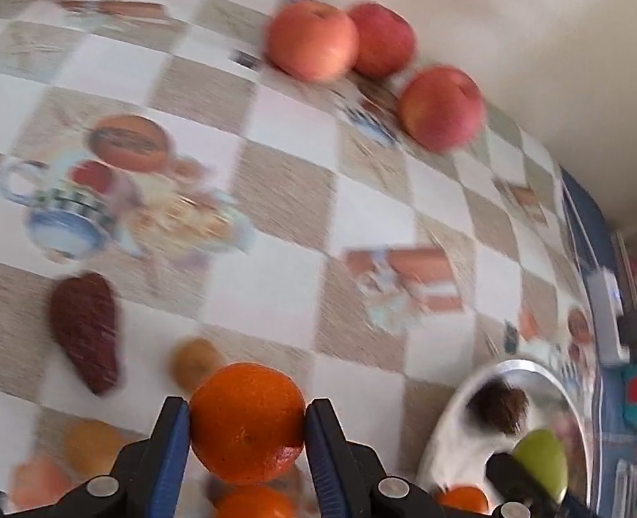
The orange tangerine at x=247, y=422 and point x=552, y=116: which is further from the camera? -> Point x=552, y=116
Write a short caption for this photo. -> A gripper closes around a piece of fruit above a table scattered with more food.
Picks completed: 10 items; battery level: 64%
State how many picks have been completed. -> 10 items
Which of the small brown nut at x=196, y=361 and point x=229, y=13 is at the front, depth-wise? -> The small brown nut at x=196, y=361
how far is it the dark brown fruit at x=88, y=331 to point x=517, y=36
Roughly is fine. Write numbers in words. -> Twenty-one inches
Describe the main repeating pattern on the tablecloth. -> Beige and white checks
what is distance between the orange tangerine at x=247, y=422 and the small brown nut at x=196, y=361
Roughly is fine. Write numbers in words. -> Three inches
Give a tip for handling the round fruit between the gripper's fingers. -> Hold it gently but securely so the peel isn't bruised or punctured.
